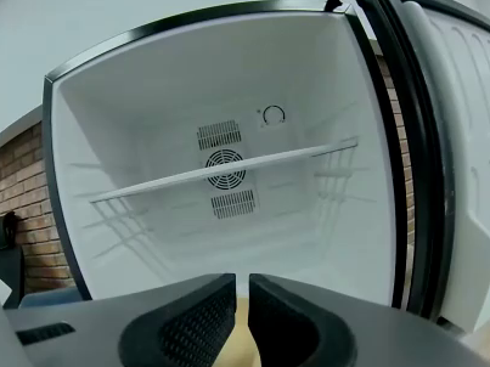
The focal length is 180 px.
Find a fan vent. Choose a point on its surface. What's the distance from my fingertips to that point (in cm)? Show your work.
Where the fingertips would meet: pixel (230, 272), depth ≈ 10.7 cm
Fan vent: pixel (234, 204), depth ≈ 39.5 cm
Forward = object depth - fingertip depth = 39.5 - 10.7 = 28.8 cm
Right of the fingertips ≈ -0.9 cm
Down from the fingertips ≈ -1.2 cm
Distance = sqrt(forward^2 + right^2 + down^2) = sqrt(28.8^2 + (-0.9)^2 + (-1.2)^2) = 28.8 cm
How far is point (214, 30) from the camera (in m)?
0.172
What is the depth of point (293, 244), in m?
0.404
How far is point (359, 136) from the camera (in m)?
0.208
